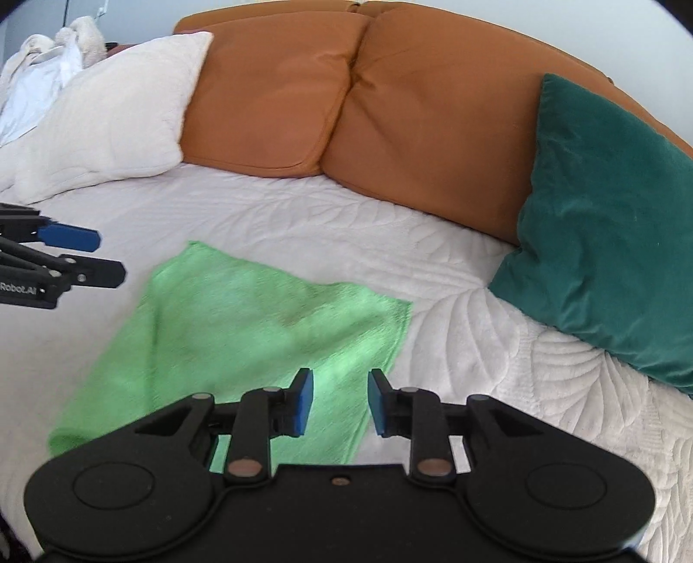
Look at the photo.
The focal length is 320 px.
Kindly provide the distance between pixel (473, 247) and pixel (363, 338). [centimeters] I get 23.5 cm.
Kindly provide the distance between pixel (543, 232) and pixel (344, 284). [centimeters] I get 21.3 cm.
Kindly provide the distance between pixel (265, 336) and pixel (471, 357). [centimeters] I get 16.4 cm.
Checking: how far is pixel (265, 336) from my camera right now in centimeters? It's 23.6 cm away.
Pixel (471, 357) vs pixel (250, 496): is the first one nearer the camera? nope
